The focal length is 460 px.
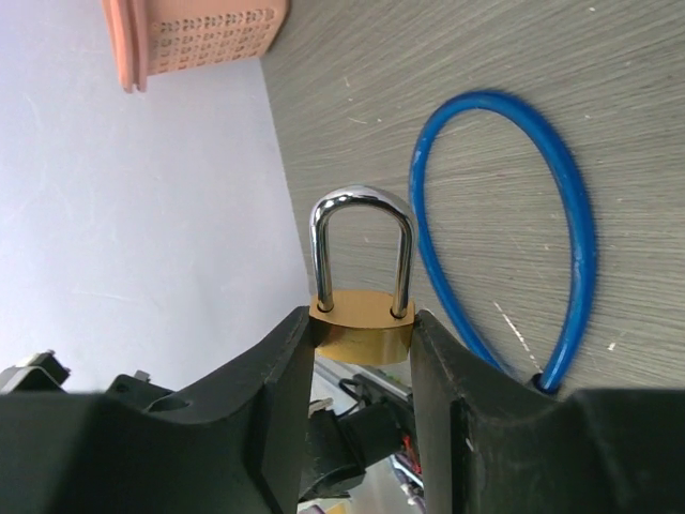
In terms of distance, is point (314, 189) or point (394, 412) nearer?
point (394, 412)

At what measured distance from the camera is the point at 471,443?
61 mm

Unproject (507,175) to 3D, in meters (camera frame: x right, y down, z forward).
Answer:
(0.112, -0.055, 0.307)

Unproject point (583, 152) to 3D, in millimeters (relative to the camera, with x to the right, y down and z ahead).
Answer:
(137, -59, 253)

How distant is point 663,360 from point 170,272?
654 millimetres

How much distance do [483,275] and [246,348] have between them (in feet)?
1.722

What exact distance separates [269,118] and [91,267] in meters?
0.349

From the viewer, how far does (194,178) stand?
72.8cm

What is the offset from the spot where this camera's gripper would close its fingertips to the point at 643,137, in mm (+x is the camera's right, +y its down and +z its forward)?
(145, -80, 73)

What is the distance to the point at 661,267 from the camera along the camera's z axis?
0.750ft

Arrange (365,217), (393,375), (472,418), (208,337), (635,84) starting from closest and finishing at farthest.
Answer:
(472,418) → (635,84) → (365,217) → (393,375) → (208,337)

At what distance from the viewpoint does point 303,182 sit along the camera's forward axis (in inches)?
25.38

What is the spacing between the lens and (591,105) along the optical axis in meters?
0.242

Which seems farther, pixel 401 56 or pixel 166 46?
pixel 166 46

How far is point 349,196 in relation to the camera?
11.2cm

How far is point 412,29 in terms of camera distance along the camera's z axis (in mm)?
359

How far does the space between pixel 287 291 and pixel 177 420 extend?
0.748m

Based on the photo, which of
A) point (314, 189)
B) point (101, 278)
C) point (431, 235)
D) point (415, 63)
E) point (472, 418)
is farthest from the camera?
point (101, 278)

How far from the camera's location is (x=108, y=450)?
0.128 ft

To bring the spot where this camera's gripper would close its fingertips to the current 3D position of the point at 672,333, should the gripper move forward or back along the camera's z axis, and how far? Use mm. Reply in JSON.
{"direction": "forward", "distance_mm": 83}

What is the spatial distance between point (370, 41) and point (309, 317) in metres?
0.350

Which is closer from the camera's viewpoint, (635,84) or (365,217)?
(635,84)

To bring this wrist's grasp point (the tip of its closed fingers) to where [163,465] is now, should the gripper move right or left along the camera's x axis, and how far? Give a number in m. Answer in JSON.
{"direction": "left", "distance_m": 0.025}

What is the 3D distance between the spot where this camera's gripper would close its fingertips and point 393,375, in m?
0.425

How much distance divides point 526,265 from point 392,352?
0.684 ft

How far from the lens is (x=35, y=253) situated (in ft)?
2.134

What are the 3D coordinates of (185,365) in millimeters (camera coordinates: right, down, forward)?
(-247, 172, 745)
